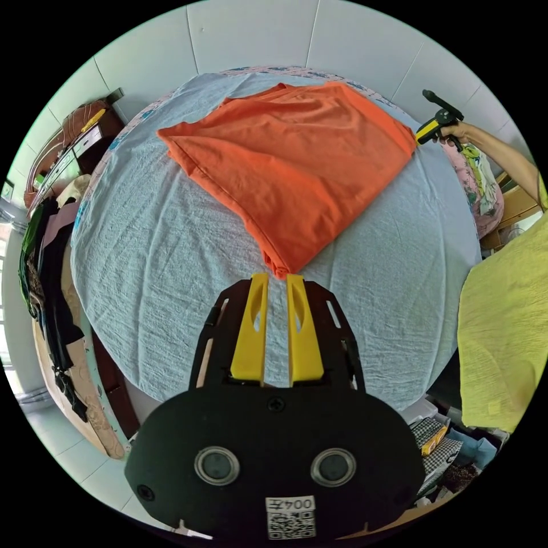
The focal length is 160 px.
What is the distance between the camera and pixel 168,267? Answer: around 261 millimetres
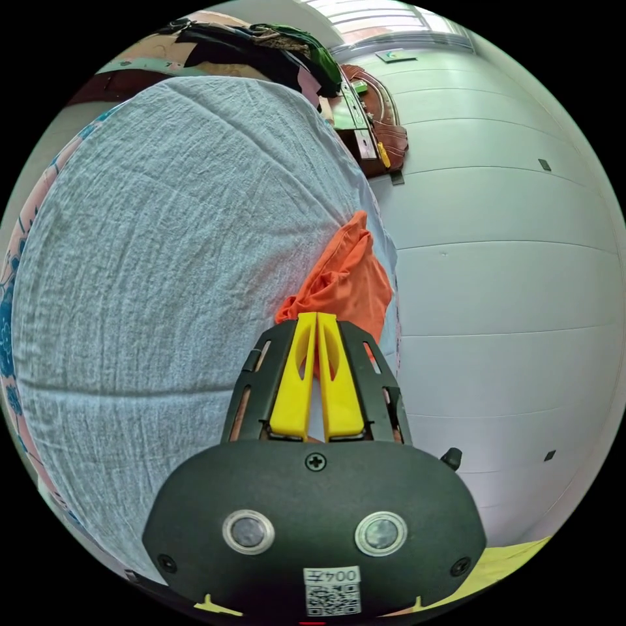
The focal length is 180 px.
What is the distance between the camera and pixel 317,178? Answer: around 353 millimetres
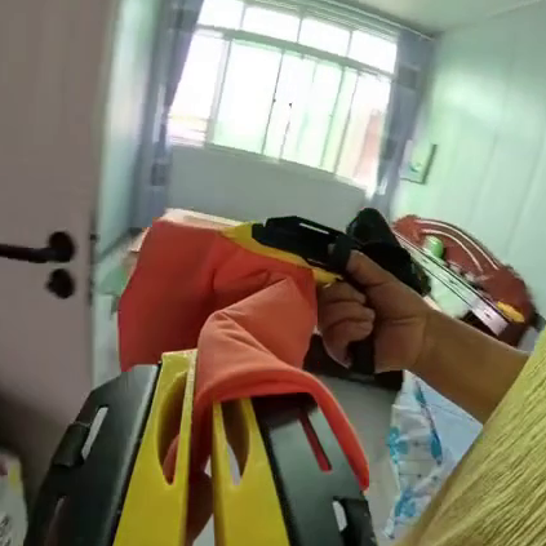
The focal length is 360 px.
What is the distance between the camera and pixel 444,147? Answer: around 4352 millimetres
